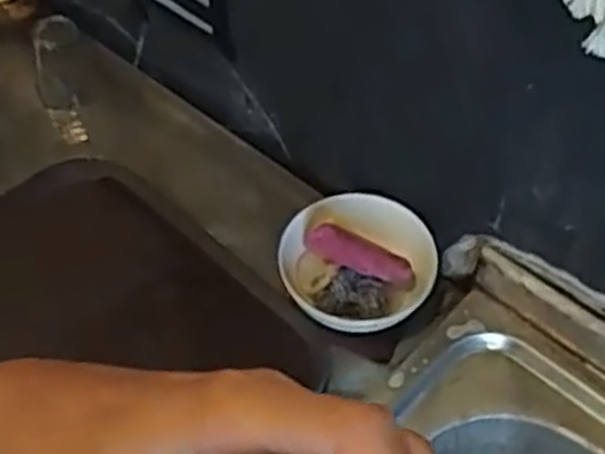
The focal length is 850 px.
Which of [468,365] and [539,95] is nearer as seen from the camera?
[539,95]

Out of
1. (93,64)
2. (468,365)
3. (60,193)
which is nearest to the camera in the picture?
(468,365)

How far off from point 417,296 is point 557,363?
0.484 ft

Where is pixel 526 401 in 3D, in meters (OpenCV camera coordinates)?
(0.206, 0.161, 0.768)

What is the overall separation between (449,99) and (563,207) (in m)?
0.163

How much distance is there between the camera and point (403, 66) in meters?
0.813

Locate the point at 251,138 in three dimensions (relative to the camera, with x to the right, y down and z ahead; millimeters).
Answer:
(-57, -101, 998)

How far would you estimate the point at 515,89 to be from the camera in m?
0.730

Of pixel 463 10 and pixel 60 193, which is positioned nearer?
pixel 463 10

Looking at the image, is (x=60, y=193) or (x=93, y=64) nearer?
(x=60, y=193)

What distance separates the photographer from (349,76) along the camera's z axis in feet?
2.805

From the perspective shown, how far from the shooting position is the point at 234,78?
0.947 metres

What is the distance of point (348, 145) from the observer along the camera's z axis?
0.896 m

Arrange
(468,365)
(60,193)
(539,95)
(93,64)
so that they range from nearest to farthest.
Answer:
1. (539,95)
2. (468,365)
3. (60,193)
4. (93,64)

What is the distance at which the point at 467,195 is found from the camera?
2.637 ft

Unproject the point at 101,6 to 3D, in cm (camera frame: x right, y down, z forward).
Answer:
(-25.0, -27.6, 110.6)

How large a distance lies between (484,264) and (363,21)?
0.256 meters

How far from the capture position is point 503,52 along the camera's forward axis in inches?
28.37

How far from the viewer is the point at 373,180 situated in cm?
89.3

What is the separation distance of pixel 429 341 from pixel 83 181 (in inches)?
16.50

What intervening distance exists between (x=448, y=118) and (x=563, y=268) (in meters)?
0.177

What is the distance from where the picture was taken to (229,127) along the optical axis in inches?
40.04

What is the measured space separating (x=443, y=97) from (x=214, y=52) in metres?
0.279
